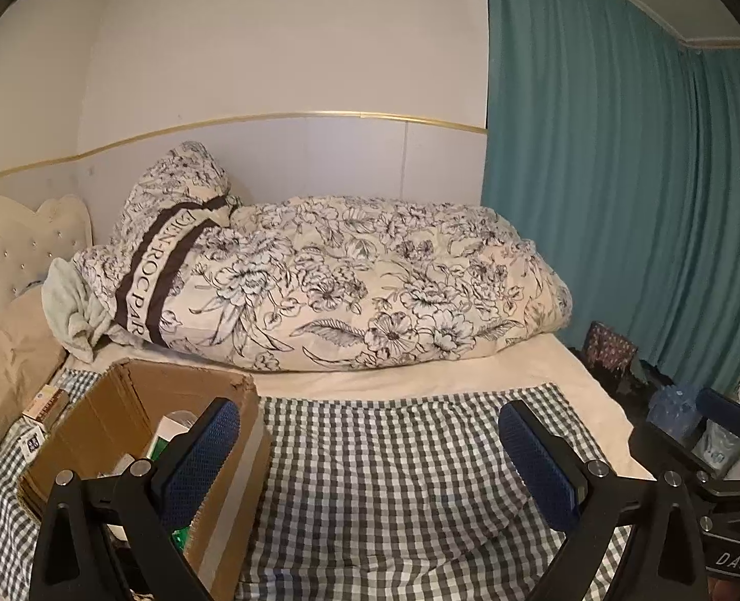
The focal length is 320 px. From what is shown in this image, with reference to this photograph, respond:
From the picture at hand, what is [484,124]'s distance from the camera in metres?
1.100

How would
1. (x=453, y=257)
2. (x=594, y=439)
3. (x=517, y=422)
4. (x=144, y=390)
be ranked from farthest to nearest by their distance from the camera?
(x=453, y=257) → (x=594, y=439) → (x=144, y=390) → (x=517, y=422)

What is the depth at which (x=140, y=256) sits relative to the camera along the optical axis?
20.53 inches

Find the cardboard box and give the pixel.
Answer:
[237,452]

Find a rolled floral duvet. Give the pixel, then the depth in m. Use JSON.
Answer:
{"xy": [329, 278], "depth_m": 0.611}

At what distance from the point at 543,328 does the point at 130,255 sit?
979mm

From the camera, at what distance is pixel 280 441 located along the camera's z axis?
1.413ft

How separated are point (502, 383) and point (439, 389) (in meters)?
0.134

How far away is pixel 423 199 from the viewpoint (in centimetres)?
123.6

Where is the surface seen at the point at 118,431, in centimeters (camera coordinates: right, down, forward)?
(-35.6, 18.1, 31.1)

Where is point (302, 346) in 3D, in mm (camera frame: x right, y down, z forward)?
(-122, 83, 560)

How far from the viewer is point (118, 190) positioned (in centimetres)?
115.0

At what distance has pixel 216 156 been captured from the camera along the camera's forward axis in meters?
1.131

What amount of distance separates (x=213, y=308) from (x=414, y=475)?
1.447 feet

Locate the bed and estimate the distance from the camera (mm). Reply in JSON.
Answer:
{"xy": [483, 364], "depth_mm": 633}

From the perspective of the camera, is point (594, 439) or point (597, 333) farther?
point (597, 333)

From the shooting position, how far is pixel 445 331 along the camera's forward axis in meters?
0.614

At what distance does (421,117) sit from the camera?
109.7cm

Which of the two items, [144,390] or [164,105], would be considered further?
[164,105]

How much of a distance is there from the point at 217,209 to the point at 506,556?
97.0 cm

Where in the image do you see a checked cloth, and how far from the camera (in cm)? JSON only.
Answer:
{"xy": [380, 472], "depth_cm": 39.1}
